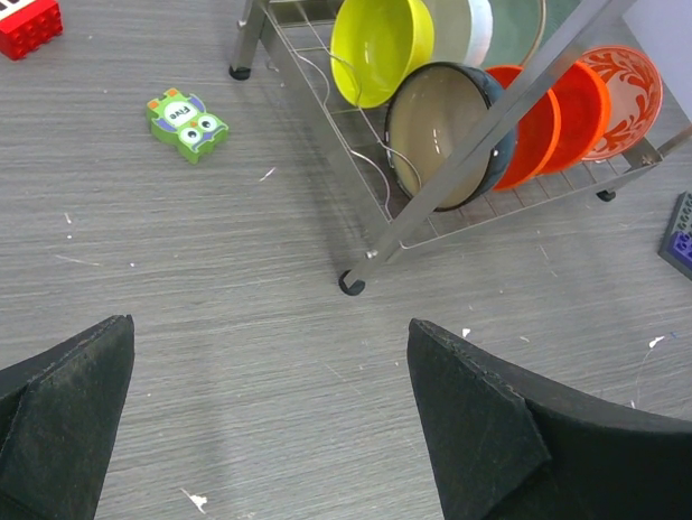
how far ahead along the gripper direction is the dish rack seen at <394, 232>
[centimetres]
around 16.8 cm
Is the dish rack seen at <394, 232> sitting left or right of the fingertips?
right
